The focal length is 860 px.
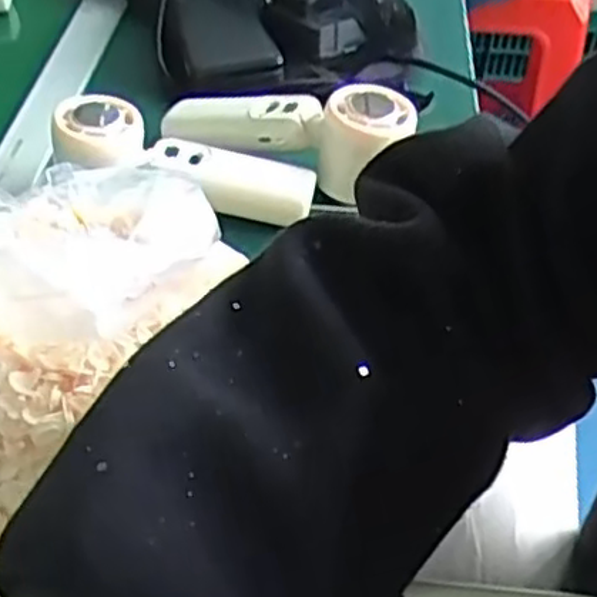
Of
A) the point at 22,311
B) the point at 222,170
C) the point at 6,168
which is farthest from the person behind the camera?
the point at 6,168

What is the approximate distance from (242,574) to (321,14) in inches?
21.54

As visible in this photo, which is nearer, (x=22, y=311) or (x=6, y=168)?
(x=22, y=311)

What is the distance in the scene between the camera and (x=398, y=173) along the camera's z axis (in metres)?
0.337

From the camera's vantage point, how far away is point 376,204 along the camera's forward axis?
0.326 metres

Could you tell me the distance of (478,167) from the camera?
0.307 metres

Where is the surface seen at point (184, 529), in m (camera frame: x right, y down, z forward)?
(-0.030, 0.062, 0.223)

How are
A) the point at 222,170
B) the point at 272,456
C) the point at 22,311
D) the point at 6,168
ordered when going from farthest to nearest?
the point at 6,168, the point at 222,170, the point at 22,311, the point at 272,456

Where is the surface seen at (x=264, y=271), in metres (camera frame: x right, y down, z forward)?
(-0.013, -0.009, 0.324)

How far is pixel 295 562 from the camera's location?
229 millimetres

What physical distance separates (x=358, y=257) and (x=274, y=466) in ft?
0.280

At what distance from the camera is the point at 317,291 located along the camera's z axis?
0.983 feet

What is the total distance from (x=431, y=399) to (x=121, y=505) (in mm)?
106

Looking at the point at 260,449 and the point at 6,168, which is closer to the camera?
the point at 260,449

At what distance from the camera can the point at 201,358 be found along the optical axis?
283mm

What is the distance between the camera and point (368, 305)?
0.958 ft

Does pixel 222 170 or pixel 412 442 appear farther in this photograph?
pixel 222 170

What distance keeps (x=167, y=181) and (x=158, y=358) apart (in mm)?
178

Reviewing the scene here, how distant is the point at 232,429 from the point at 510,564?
0.611ft

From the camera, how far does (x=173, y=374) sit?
270 millimetres

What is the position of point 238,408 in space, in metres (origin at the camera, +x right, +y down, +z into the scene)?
(-0.018, 0.034, 0.262)

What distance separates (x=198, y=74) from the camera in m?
0.646

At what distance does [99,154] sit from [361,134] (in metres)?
0.158
